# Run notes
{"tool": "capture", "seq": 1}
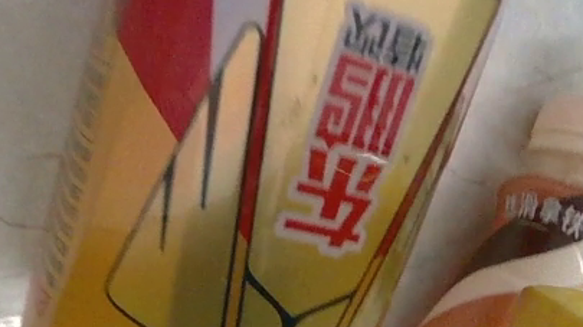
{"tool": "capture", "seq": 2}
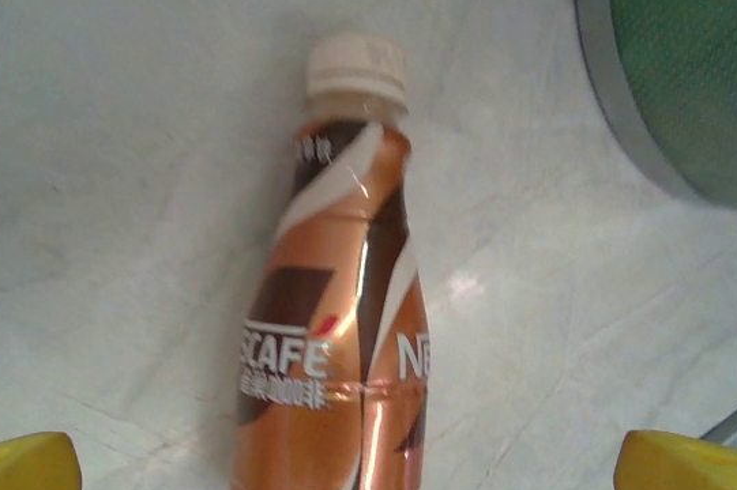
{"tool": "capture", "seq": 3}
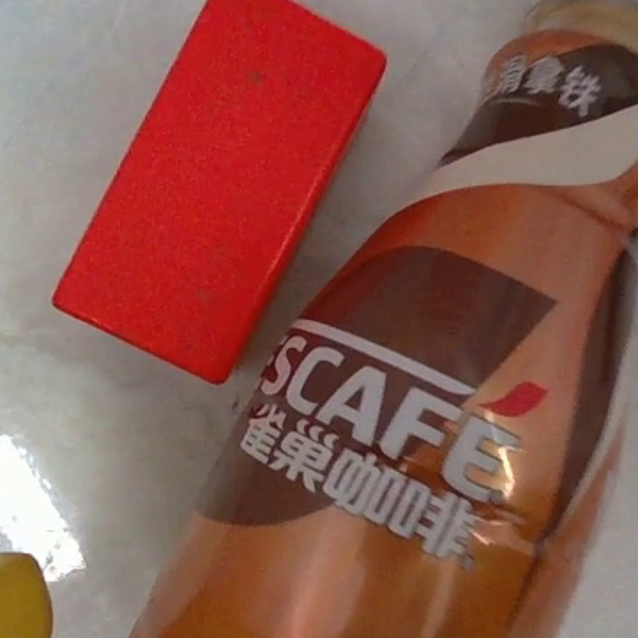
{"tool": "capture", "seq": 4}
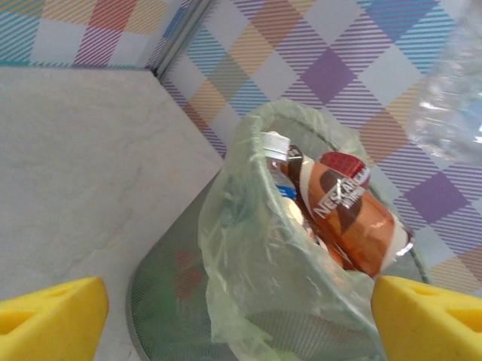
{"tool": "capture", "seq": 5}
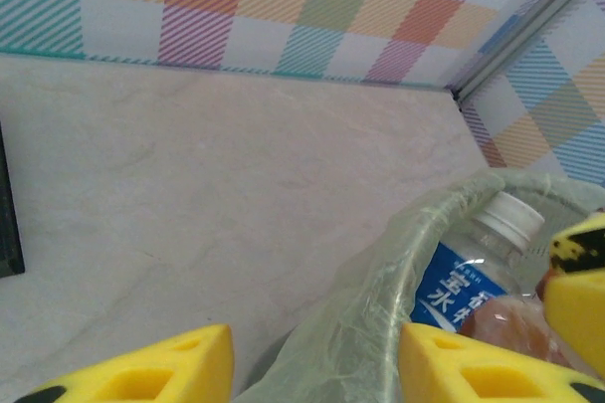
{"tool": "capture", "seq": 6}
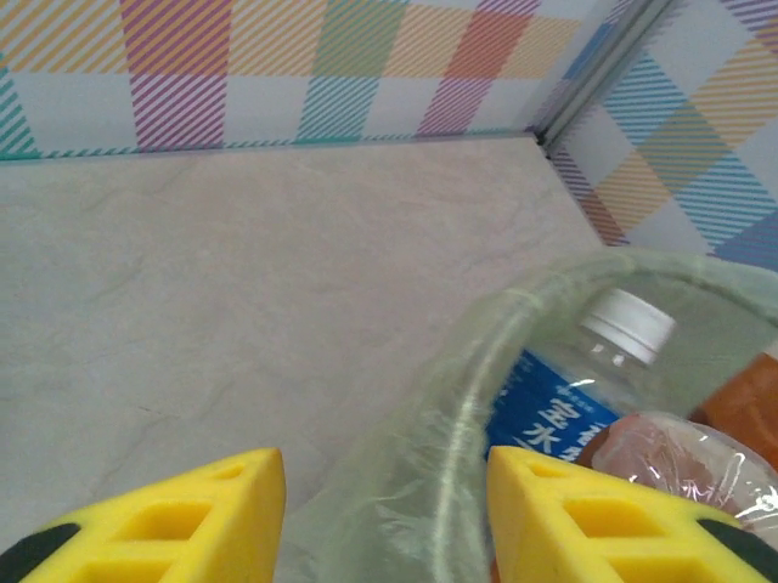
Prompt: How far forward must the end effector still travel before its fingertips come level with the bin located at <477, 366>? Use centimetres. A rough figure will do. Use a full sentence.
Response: The remaining forward travel before the fingers are even with the bin located at <477, 366> is 6 cm.

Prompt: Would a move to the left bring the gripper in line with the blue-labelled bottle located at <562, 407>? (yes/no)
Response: No.

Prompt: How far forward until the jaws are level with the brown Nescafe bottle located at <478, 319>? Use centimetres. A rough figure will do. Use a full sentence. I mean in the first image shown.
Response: Projected onto the approach axis, the distance from the fingertips to the brown Nescafe bottle located at <478, 319> comes to 4 cm.

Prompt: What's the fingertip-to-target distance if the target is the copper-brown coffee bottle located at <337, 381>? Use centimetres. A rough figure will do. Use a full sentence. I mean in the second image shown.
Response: The gap from the gripper tips to the copper-brown coffee bottle located at <337, 381> is around 5 cm.

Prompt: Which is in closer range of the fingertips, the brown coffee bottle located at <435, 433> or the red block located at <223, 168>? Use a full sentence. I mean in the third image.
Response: From the fingertips, the nearer of the brown coffee bottle located at <435, 433> and the red block located at <223, 168> is the brown coffee bottle.

